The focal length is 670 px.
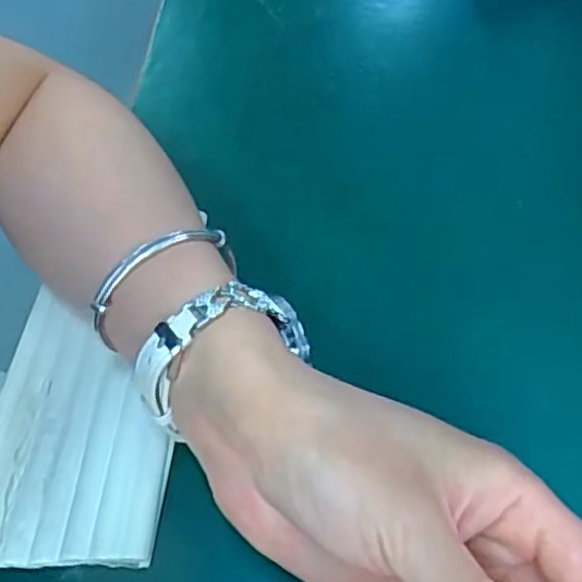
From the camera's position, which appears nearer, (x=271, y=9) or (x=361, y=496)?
(x=361, y=496)

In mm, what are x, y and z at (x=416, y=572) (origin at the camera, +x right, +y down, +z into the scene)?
(34, 73, 187)

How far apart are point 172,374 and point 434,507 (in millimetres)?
100

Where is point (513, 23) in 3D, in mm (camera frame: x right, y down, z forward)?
(151, -181, 428)

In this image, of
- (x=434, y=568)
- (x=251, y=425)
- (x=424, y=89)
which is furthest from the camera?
(x=424, y=89)

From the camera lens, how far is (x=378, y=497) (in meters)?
0.192

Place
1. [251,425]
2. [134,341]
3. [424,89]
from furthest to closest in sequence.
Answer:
1. [424,89]
2. [134,341]
3. [251,425]

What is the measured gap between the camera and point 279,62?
43.0 cm

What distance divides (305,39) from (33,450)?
0.965 feet

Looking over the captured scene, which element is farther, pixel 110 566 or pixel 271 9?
pixel 271 9

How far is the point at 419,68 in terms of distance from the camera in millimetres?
428

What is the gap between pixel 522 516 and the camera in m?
0.203

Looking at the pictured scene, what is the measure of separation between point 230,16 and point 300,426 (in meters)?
0.335

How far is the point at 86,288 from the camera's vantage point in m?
0.314

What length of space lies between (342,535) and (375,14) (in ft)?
1.175

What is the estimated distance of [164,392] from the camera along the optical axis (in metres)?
0.248

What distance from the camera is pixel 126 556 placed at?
0.902 ft

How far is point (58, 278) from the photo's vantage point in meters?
0.318

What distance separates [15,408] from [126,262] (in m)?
0.093

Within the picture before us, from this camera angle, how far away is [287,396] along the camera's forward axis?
0.214m

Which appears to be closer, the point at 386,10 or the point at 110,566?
the point at 110,566

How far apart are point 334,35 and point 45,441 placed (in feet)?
0.986

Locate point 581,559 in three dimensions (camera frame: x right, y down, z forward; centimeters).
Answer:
(8.1, 7.4, 19.5)
